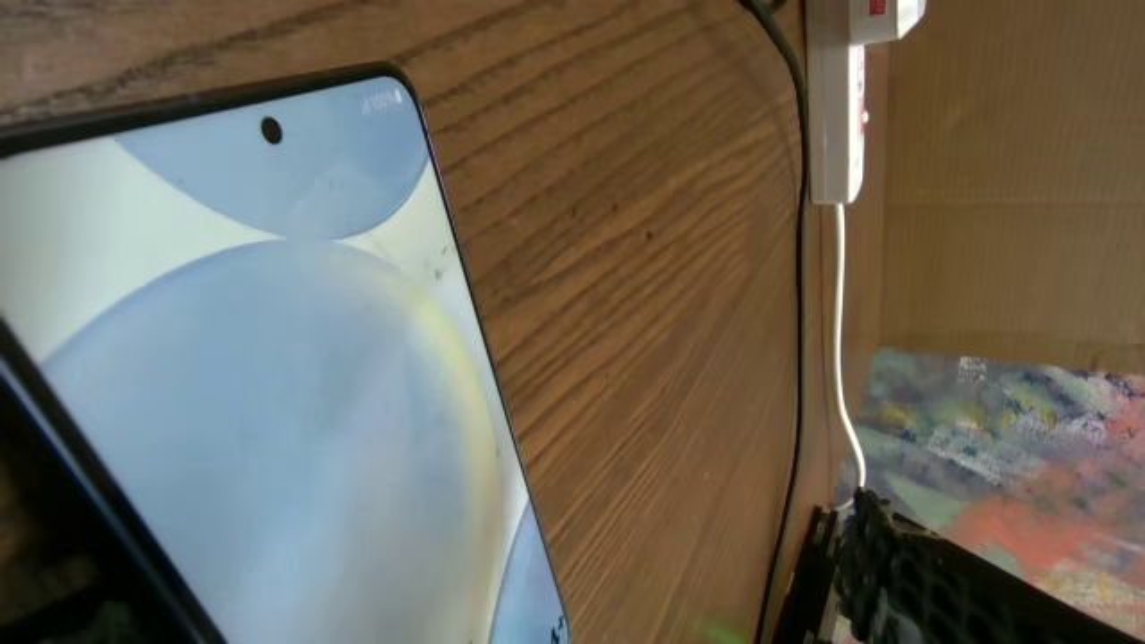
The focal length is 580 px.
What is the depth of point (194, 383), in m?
0.080
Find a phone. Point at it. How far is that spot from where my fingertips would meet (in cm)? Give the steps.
Where the fingertips would meet: pixel (568, 529), depth: about 9.5 cm
Phone: pixel (247, 376), depth: about 8.6 cm
Forward = object depth - fingertip depth = 8.6 - 9.5 = -0.9 cm
Right of the fingertips: about -4.8 cm
Down from the fingertips: about -2.6 cm
Distance = sqrt(forward^2 + right^2 + down^2) = sqrt((-0.9)^2 + (-4.8)^2 + (-2.6)^2) = 5.5 cm
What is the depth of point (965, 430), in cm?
83.1
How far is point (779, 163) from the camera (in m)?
0.321
